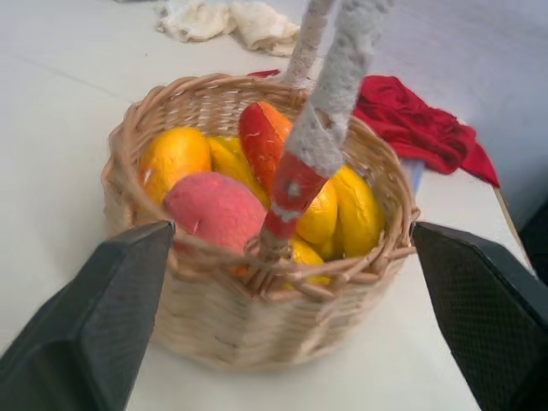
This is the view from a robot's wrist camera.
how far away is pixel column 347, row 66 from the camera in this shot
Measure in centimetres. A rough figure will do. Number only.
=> 9
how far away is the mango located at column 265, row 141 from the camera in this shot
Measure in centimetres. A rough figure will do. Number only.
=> 24
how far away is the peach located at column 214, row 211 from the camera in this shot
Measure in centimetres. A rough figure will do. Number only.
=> 18
